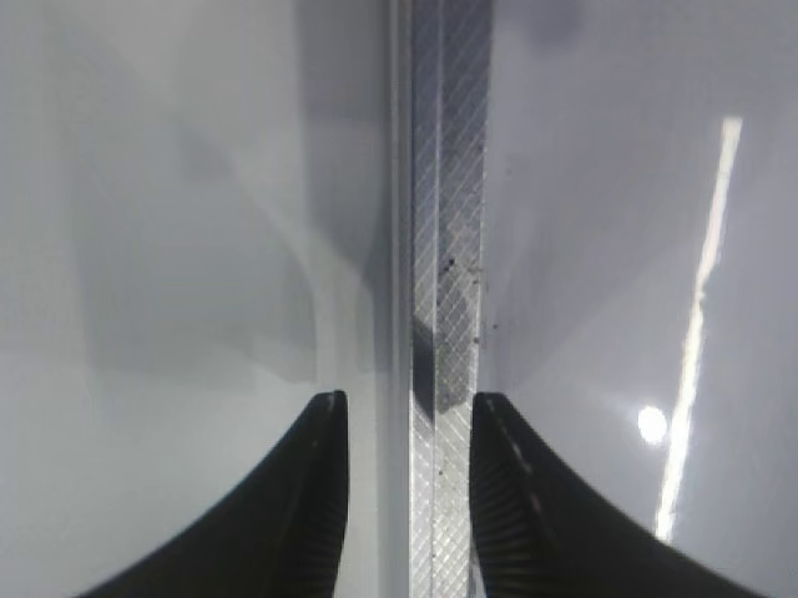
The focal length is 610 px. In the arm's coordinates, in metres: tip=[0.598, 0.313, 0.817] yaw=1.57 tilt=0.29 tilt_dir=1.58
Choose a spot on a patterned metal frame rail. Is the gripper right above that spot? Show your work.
Patterned metal frame rail: pixel (444, 249)
Going straight down, the gripper lands at: (386, 392)
Offset right in the image: about 0.012 m
Offset up in the image: about 0.033 m
Image right, in the arm's axes = (cos(yaw), sin(yaw)) = (cos(1.57), sin(1.57)) = (0.001, 1.000)
Image up, in the arm's axes = (-sin(yaw), cos(yaw)) = (-1.000, 0.001)
Move = offset right * image right + offset up * image up = 0.012 * (0.001, 1.000) + 0.033 * (-1.000, 0.001) = (-0.033, 0.012) m
Goal = tip + move = (0.598, 0.313) + (-0.033, 0.012) = (0.565, 0.325) m
Length of the move = sqrt((-0.033)^2 + 0.012^2) = 0.035 m
Lined up (within 0.02 m)? 0.035 >= 0.02, so no
